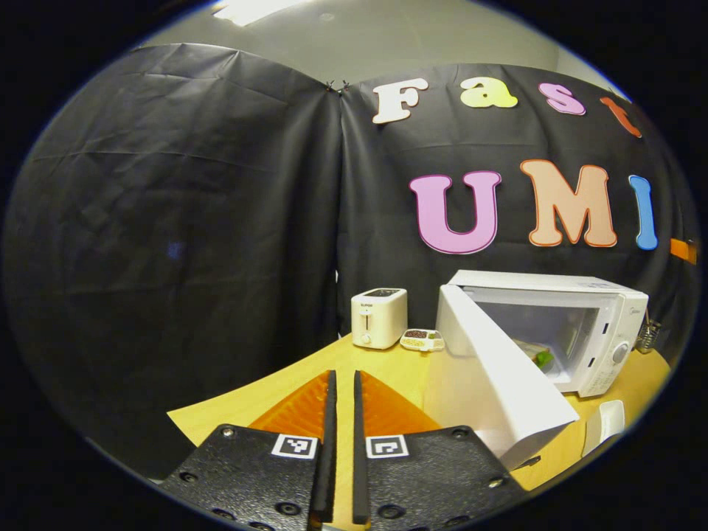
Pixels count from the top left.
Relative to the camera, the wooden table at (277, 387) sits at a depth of 39.8 centimeters.
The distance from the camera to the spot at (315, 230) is 81.9 centimeters.
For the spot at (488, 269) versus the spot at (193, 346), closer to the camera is the spot at (193, 346).
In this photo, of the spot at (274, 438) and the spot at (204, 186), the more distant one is the spot at (204, 186).
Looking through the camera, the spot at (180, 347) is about 43.0 centimeters away.
